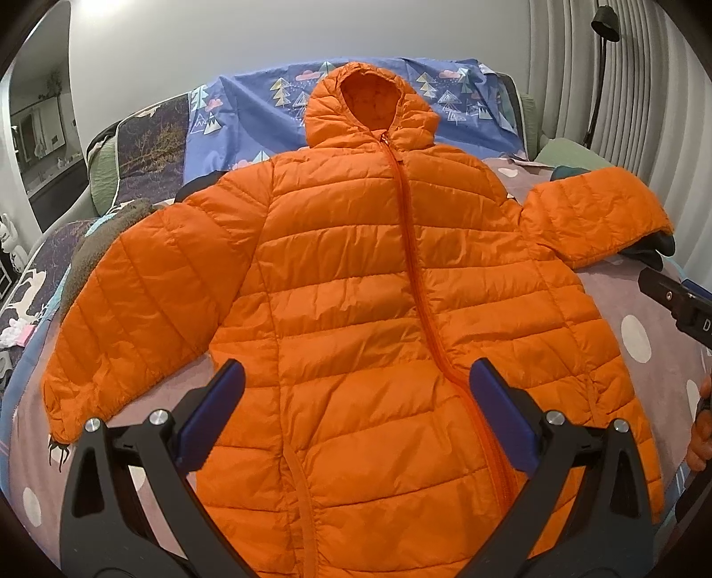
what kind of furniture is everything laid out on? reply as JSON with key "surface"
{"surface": "bed"}
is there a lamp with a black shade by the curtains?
Yes, there's a black lamp near the curtains at the upper right.
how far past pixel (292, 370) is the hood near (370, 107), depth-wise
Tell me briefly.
That's about 8.9 inches.
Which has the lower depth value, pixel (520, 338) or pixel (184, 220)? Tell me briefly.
Pixel (520, 338) is closer.
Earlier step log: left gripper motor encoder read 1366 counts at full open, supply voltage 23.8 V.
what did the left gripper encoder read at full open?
It read 1366 counts at full open.
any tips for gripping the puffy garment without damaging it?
Pinch a fold of the fabric gently and lift slowly so the thin shell doesn't snag or tear.
